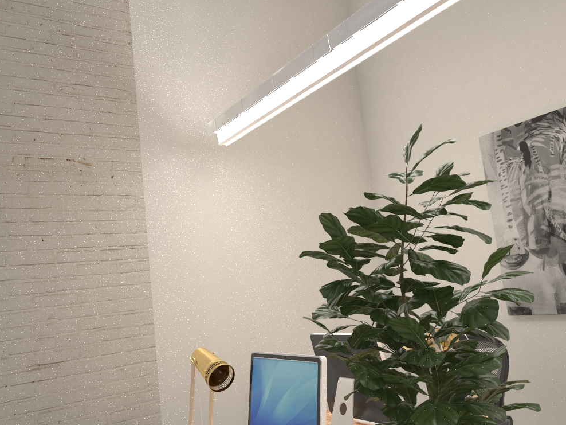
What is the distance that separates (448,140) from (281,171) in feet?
8.95

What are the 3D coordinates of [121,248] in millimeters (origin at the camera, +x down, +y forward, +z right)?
(214, 3012, -958)

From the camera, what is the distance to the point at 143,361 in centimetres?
296

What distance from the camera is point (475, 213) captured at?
348 cm

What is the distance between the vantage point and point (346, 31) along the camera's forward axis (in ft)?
6.80

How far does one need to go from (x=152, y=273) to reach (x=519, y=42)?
8.88 ft

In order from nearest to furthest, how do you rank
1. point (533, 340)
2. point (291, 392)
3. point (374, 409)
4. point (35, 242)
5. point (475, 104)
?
point (291, 392) < point (374, 409) < point (35, 242) < point (533, 340) < point (475, 104)

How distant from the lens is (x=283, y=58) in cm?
401

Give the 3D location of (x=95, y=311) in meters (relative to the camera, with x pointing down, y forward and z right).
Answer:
(0.56, 2.87, -1.06)

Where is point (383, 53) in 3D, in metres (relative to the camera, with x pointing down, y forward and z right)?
(-1.30, 4.18, 0.82)

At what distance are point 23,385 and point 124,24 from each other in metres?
2.23

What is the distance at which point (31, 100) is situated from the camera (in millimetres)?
2888

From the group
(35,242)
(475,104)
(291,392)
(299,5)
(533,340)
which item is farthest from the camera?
(299,5)

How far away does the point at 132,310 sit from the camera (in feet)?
9.77

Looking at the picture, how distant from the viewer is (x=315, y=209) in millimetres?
3900

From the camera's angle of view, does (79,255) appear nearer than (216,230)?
Yes

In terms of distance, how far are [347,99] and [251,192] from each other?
1.33 meters

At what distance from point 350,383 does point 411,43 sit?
272 centimetres

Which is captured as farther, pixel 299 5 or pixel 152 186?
pixel 299 5

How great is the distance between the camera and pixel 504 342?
10.8 ft

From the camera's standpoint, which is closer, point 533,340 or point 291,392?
point 291,392

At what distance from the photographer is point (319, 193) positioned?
3.95 m

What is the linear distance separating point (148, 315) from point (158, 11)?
6.61 feet
